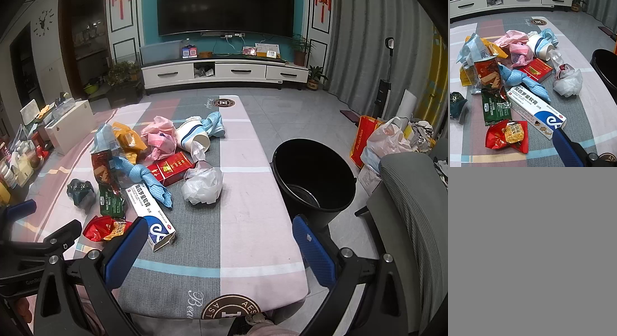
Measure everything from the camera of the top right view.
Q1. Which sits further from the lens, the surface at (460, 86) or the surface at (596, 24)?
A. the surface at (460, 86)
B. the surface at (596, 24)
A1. B.

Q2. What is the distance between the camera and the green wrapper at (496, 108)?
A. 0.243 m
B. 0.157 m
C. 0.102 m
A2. A.

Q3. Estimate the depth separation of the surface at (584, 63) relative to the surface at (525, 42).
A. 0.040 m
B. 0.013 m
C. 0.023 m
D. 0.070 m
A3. D.

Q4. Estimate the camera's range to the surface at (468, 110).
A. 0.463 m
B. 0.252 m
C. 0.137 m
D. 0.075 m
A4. B.

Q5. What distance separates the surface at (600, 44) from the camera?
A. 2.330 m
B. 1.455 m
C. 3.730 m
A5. B.

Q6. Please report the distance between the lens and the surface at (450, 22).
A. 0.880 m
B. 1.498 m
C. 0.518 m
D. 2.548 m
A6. B.

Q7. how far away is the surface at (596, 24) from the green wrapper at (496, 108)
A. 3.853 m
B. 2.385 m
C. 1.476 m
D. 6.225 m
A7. B.

